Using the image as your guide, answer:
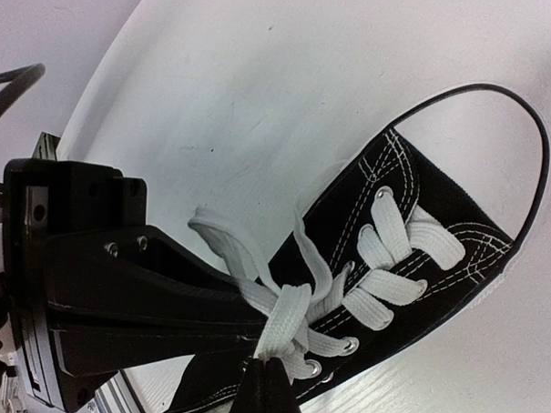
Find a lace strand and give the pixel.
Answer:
(287, 324)

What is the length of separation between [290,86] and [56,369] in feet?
0.677

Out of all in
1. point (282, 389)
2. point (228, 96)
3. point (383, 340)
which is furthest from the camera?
point (228, 96)

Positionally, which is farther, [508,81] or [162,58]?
[162,58]

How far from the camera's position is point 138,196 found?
137 mm

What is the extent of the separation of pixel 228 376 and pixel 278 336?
0.234 feet

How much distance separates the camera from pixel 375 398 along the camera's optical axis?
14.0 cm

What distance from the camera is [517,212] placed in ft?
0.300

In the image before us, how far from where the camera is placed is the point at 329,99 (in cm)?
18.7

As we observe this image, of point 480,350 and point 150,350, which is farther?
point 480,350

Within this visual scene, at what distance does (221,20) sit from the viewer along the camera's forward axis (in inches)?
10.44

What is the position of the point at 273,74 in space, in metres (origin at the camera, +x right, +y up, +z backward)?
(-0.001, 0.097, -0.216)

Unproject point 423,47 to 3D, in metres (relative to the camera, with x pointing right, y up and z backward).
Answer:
(0.089, 0.095, -0.158)

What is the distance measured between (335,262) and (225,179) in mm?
116

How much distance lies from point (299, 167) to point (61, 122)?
520 millimetres

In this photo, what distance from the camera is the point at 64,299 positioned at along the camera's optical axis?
0.263 feet

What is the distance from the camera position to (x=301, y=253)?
0.146m

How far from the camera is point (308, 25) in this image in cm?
20.7
